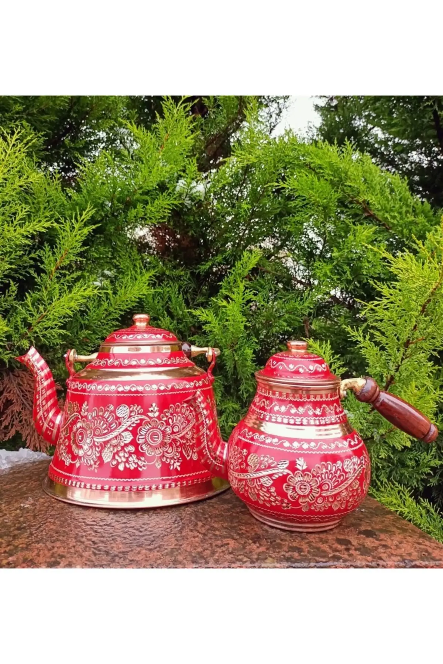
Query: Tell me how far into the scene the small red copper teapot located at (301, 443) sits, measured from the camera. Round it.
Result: Approximately 62 centimeters.
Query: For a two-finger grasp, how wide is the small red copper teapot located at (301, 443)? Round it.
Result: Best guess: 21 centimeters.
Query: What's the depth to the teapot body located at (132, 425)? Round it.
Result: The camera is 68 centimeters from the teapot body located at (132, 425).
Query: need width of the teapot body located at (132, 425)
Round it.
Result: 19 centimeters, roughly.
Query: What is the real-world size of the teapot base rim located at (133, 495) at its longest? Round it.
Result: 19 centimeters or so.
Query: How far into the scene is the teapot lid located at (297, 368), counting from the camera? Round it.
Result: I'd estimate 65 centimeters.
